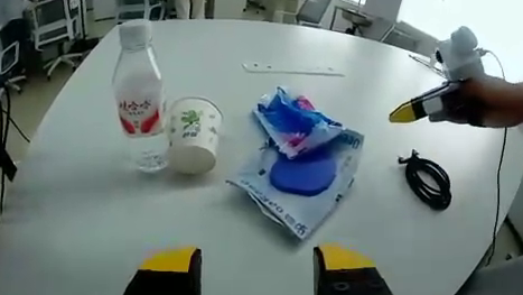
Tap the paper cup on its left side, camera view. Does the paper cup end up farther or closer, relative to the small blue packet seen at (293, 127)?
Closer
With a gradient filter shading the lower part of the frame, which of the flat socket strip or the paper cup receives heavier shading?
The paper cup
Does nudging the small blue packet seen at (293, 127) toward the right edge of the picture mean closing in on the paper cup sideways?
No
